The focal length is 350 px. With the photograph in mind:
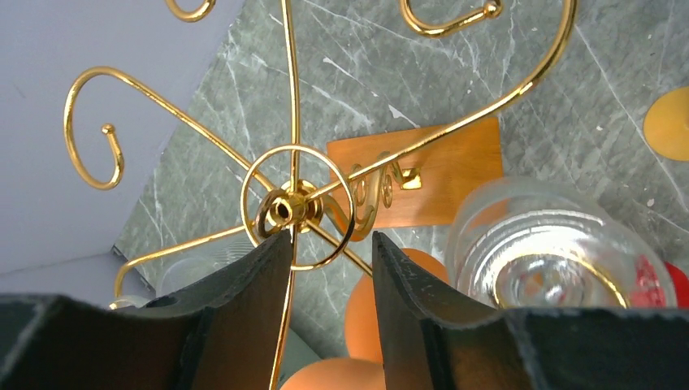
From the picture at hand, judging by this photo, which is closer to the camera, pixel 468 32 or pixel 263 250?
pixel 263 250

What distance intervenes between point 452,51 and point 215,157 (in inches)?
14.88

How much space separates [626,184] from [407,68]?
0.279m

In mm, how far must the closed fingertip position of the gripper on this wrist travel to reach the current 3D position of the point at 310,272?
384

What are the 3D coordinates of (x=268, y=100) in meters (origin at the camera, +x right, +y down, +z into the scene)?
(-0.110, -0.142, 0.514)

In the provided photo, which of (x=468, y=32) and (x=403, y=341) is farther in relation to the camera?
(x=468, y=32)

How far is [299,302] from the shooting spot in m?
0.531

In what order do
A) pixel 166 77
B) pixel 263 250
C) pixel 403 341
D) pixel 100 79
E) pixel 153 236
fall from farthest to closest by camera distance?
pixel 153 236, pixel 166 77, pixel 100 79, pixel 263 250, pixel 403 341

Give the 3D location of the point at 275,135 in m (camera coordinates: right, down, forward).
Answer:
(-0.099, -0.091, 0.516)

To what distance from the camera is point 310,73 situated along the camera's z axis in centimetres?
48.7

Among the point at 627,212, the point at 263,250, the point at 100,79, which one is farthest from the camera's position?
the point at 100,79

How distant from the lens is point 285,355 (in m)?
0.470

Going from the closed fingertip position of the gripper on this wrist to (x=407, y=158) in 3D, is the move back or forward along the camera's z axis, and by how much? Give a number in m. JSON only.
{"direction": "forward", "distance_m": 0.287}

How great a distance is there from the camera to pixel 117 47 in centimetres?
42.7

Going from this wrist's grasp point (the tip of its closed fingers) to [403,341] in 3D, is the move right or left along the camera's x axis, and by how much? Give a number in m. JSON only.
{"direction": "right", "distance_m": 0.018}

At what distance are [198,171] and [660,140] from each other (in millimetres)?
604

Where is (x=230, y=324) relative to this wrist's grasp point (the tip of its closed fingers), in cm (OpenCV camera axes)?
(-1.7, 0.9, -7.7)

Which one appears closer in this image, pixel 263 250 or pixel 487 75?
pixel 263 250

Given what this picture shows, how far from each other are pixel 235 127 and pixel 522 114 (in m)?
0.397

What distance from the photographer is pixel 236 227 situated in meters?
0.551

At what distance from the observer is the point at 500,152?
0.403 metres

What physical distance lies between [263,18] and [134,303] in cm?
52.7

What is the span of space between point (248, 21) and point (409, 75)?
0.838 feet

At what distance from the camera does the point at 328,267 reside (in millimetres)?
509

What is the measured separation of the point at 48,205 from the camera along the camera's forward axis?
1.656ft

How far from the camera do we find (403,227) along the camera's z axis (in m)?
0.449

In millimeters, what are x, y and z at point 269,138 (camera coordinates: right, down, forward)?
(-110, -87, 520)
